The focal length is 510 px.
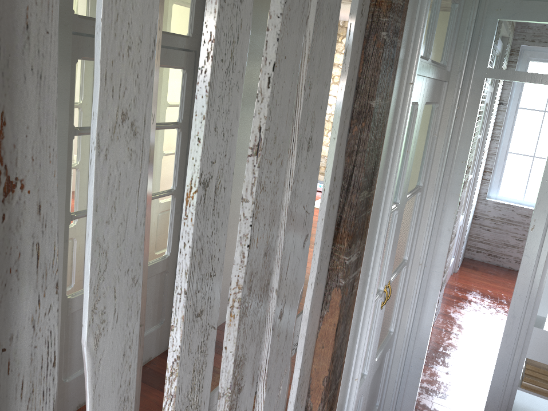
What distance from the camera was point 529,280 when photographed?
2.76 meters

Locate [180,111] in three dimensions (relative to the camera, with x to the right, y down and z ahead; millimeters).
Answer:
(-587, -593, 3162)

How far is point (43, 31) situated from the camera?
47 centimetres

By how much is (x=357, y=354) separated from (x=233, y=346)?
0.95m

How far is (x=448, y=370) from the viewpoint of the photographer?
12.8 feet

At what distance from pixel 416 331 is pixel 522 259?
747 mm

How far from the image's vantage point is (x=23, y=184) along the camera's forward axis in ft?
1.60

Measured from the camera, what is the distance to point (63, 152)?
7.52 ft

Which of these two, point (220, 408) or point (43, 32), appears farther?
point (220, 408)

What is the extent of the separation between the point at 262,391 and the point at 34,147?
925 mm

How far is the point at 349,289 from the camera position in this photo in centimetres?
156

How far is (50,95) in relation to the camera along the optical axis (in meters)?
0.49

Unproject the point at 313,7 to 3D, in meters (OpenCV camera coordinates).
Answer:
(0.08, -0.39, 0.99)

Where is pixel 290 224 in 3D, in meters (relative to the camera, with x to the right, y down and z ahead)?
(0.04, 0.04, 1.13)

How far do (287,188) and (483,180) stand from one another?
5.82 m

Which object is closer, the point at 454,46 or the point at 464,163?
the point at 454,46

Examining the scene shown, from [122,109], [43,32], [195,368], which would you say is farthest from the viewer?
[195,368]

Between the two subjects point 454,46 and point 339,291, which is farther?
point 454,46

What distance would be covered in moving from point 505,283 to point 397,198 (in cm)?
429

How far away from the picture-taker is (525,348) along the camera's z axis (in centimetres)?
283

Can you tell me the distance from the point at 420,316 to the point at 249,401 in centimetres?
213

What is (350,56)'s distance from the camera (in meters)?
1.23

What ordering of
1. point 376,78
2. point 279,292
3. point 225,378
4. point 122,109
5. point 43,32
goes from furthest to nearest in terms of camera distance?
point 376,78
point 279,292
point 225,378
point 122,109
point 43,32
